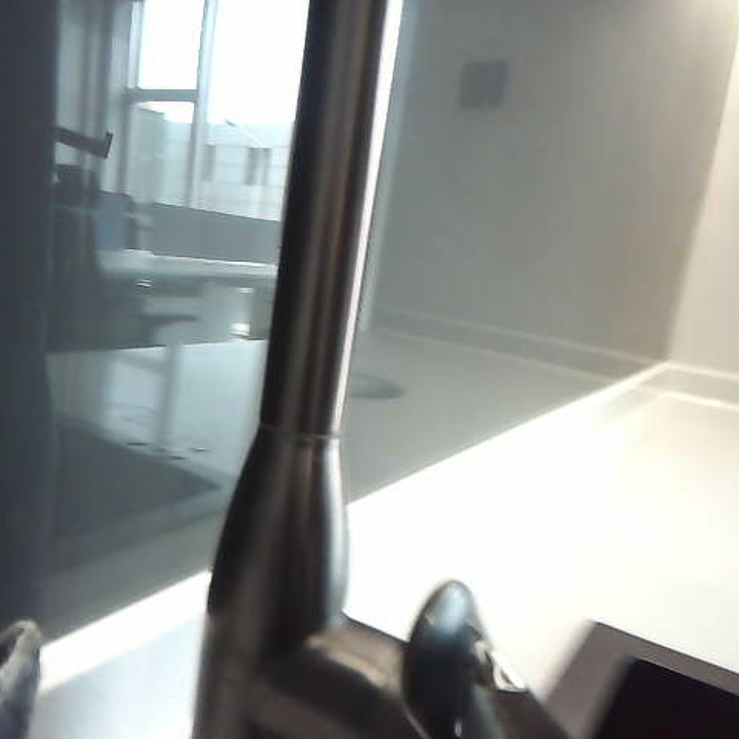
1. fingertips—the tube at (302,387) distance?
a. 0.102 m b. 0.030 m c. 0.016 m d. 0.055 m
a. 0.102 m
